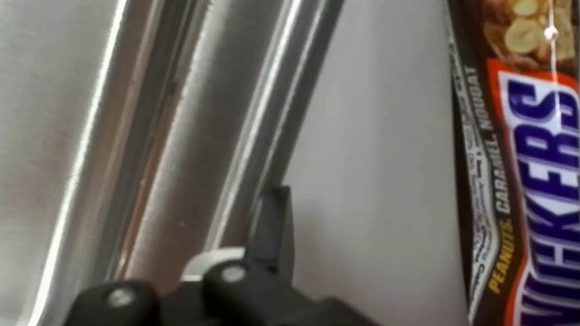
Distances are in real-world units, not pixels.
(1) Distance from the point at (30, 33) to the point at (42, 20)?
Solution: 0.3 inches
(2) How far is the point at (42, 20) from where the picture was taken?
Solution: 10.4 inches
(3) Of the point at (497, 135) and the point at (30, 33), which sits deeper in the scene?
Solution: The point at (30, 33)
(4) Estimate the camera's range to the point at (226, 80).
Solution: 6.4 inches
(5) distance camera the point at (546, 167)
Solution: 5.5 inches
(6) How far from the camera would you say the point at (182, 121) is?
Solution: 6.6 inches
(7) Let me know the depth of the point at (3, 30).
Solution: 10.5 inches
